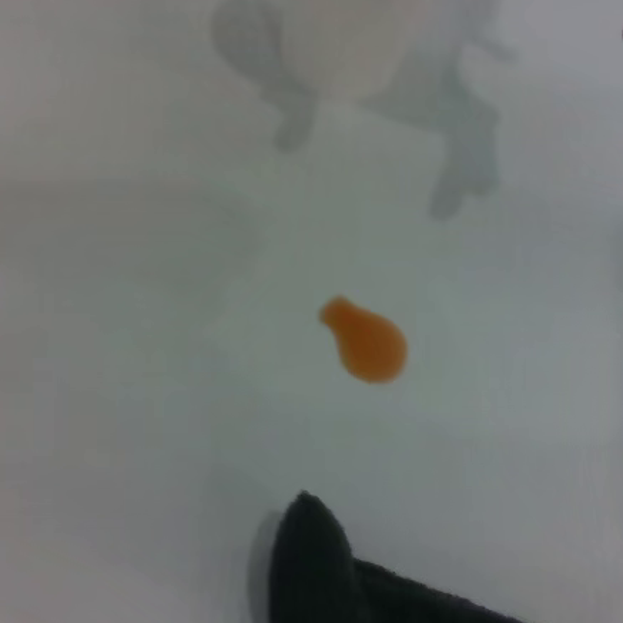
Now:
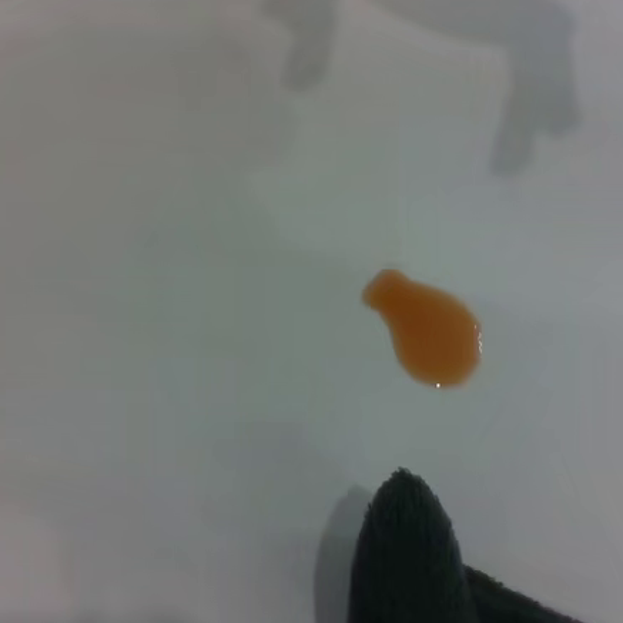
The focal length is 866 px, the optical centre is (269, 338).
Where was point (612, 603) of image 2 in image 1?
[501, 554]
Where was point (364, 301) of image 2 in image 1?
[317, 318]
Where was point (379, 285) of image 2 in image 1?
[331, 308]
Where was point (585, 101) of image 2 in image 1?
[504, 179]
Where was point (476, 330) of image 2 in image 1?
[406, 343]
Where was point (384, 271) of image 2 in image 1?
[335, 298]
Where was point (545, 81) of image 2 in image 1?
[472, 163]
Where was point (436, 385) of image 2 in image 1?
[371, 382]
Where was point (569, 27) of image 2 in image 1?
[495, 123]
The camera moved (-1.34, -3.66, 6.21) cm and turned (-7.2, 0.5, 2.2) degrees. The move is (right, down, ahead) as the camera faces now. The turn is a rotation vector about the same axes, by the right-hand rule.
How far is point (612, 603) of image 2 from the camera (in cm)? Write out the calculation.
In image 1: (501, 554)
Lens distortion: small
Corrected for the turn = (501, 554) rotated by (7.2, -0.5, -2.2) degrees = (494, 432)
Shift in y = 432 - 603 = -171 px
Pixels from centre = 432 - 338 = 94 px
Depth = (focal length * move down - pixels from centre * move ahead) / shift = (866 * (-3.66) - 94 * 6.21) / (-171) = (-3169.56 - 583.74) / (-171) = -3753.3 / (-171) = 21.9 cm
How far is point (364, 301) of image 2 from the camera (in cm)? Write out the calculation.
In image 1: (317, 318)
Lens distortion: small
Corrected for the turn = (317, 318) rotated by (7.2, -0.5, -2.2) degrees = (307, 207)
Shift in y = 207 - 301 = -94 px
Pixels from centre = 207 - 338 = -131 px
Depth = (focal length * move down - pixels from centre * move ahead) / shift = (866 * (-3.66) - (-131) * 6.21) / (-94) = (-3169.56 - (-813.51)) / (-94) = -2356.05 / (-94) = 25.1 cm
